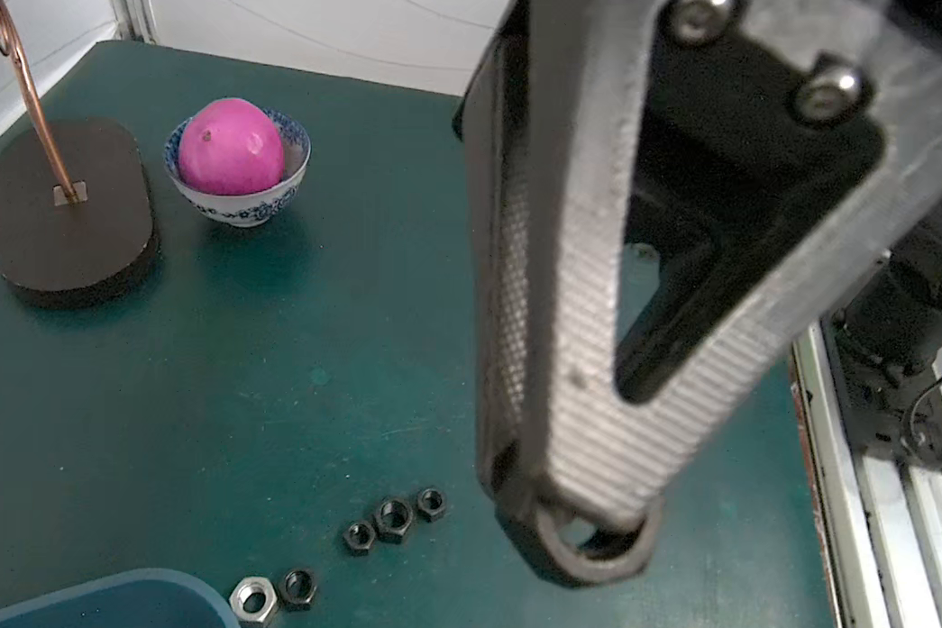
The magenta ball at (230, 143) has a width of 8 centimetres.
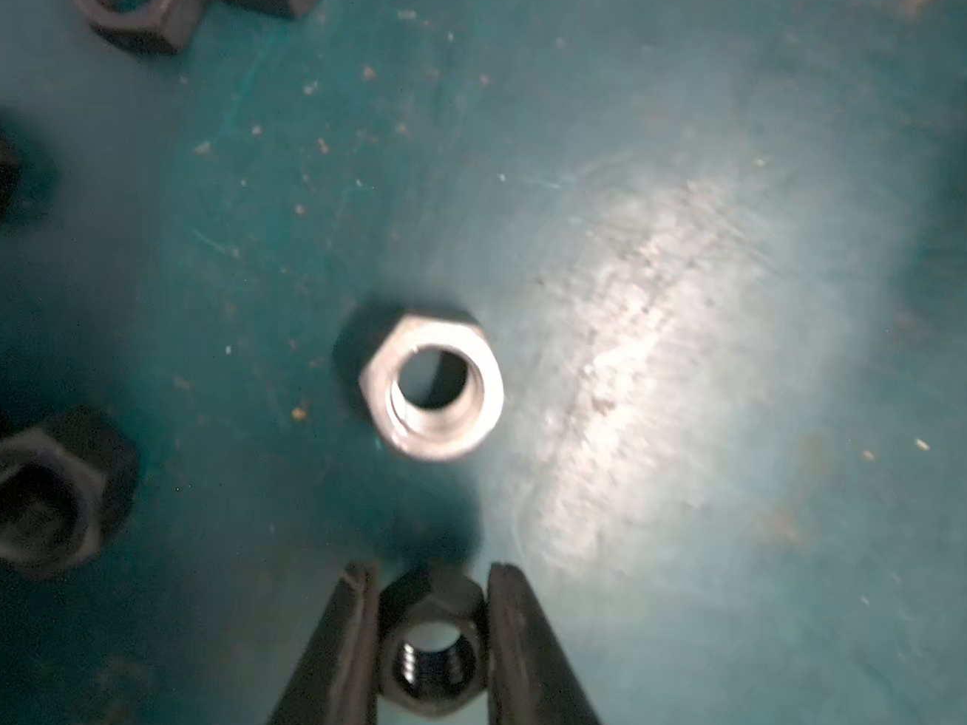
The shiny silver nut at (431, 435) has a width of 2 centimetres.
